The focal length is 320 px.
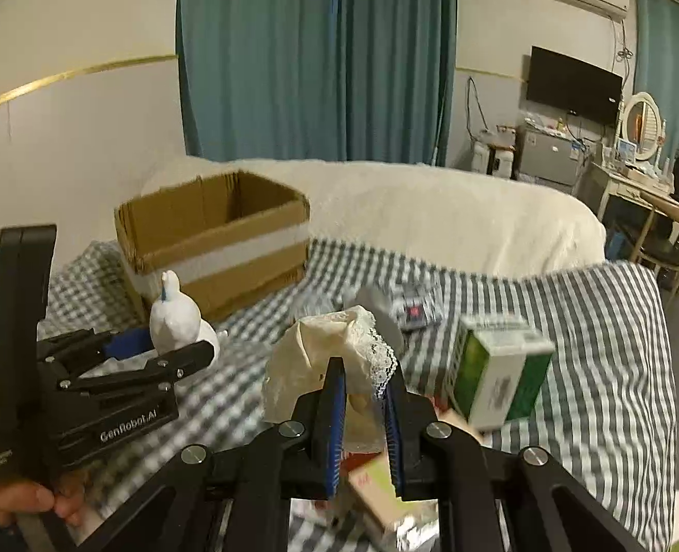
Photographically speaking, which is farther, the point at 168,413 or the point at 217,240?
the point at 217,240

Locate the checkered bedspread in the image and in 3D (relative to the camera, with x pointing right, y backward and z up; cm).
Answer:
[607,353], at (32.2, -27.5, -9.2)

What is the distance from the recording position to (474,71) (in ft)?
5.842

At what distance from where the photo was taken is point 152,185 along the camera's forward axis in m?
0.897

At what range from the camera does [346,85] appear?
220.6 cm

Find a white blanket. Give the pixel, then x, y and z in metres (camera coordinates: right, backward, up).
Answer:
(442, 218), at (0.206, -0.613, 0.117)

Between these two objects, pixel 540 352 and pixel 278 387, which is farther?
pixel 540 352

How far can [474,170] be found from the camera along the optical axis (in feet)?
5.897

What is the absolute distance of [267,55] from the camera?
4.666 feet

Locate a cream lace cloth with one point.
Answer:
(333, 348)

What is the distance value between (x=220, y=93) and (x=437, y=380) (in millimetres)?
1496

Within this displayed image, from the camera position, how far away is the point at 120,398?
109mm

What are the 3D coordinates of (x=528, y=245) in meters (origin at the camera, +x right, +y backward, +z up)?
(0.378, -0.558, 0.064)

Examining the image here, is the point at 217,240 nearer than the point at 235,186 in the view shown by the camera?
Yes

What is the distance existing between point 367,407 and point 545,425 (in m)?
0.243

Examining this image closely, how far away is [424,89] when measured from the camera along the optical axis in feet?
6.663

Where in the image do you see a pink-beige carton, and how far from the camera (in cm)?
(380, 497), 17.2 cm

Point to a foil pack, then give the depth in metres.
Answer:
(411, 534), 0.171 metres

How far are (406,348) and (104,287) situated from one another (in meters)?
0.505

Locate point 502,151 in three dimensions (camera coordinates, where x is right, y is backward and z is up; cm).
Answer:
(97.9, -165.7, 77.5)

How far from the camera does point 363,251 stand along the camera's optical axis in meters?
0.561

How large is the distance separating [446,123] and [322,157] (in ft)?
3.238
